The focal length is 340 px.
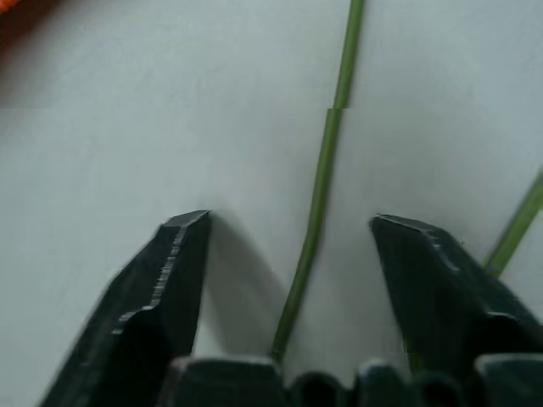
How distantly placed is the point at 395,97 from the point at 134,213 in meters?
0.092

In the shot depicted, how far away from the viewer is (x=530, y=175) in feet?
0.331

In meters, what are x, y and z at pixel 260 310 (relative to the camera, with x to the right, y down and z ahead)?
(-0.002, 0.033, 0.101)

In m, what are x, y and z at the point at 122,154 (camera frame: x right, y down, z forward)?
(-0.048, -0.015, 0.111)

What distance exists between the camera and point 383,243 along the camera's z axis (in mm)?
93

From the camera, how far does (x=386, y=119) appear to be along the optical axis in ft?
0.346

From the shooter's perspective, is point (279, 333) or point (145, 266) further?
point (279, 333)

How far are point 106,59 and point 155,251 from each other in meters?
0.080

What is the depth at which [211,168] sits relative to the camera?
10.9 centimetres

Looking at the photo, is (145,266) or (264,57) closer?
(145,266)

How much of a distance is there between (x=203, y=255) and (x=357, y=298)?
0.047 meters

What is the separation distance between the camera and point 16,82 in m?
0.112

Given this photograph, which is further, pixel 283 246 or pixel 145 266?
pixel 283 246

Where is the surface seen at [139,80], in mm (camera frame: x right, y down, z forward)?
(-44, -41, 114)

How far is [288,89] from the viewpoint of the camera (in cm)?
10.9

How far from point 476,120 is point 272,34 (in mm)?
71

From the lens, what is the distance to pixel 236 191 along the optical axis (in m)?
0.107

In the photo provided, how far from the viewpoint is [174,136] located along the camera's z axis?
111mm

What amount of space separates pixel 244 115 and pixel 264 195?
0.027 metres

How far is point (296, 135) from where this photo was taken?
10.7 centimetres

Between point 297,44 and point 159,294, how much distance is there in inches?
3.51
